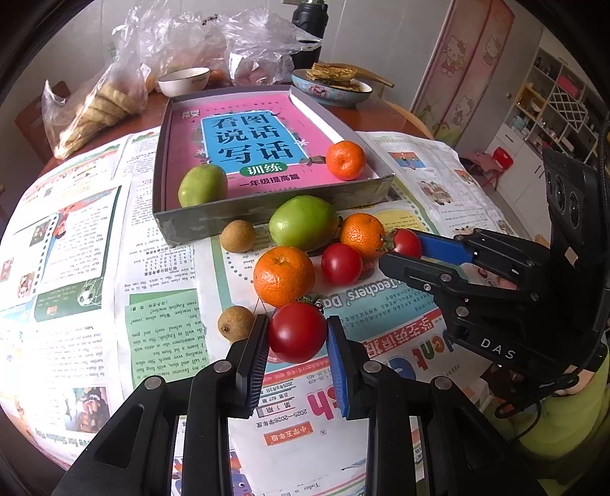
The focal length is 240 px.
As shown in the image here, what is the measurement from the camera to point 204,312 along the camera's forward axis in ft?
0.501

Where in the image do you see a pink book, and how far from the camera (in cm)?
(251, 141), 26.1 cm

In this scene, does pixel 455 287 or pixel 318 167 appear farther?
pixel 318 167

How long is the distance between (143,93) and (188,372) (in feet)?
1.650

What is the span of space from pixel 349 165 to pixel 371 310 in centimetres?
13.8

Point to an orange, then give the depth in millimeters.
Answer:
(345,160), 214 millimeters

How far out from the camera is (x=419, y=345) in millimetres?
161

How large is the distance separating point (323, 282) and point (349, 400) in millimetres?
117

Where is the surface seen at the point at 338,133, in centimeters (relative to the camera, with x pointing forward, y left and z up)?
(28.0, -5.1, 17.1)

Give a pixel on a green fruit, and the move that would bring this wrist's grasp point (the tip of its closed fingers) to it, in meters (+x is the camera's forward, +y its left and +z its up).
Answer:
[202,184], offset (0.027, 0.072, 0.091)

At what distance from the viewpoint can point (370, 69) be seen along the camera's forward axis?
1021 millimetres

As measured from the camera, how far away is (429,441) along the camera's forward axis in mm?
51

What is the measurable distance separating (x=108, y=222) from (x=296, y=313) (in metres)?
0.216

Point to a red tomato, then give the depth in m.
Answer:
(297, 332), 0.104 m

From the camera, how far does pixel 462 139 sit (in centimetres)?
175.1

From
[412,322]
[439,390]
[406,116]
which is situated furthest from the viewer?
[406,116]

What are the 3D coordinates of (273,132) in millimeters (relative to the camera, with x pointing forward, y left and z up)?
(279, 36, 170)

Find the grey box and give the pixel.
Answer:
(266, 213)

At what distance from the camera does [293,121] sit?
12.22 inches

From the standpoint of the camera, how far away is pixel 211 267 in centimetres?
17.3

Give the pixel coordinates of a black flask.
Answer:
(309,23)

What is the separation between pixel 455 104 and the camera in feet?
4.392

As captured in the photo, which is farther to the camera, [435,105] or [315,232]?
[435,105]
